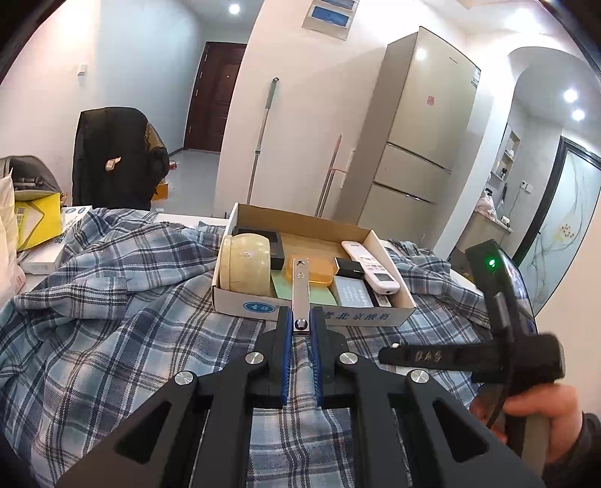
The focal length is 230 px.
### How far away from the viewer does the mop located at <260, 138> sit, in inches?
55.9 inches

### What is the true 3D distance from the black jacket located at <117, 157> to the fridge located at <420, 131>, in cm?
169.3 centimetres

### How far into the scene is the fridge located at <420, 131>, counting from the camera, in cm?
103.6 centimetres

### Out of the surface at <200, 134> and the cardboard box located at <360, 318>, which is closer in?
the cardboard box located at <360, 318>

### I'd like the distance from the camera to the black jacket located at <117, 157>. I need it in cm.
88.8 centimetres

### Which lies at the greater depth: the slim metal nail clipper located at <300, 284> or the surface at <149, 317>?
the surface at <149, 317>

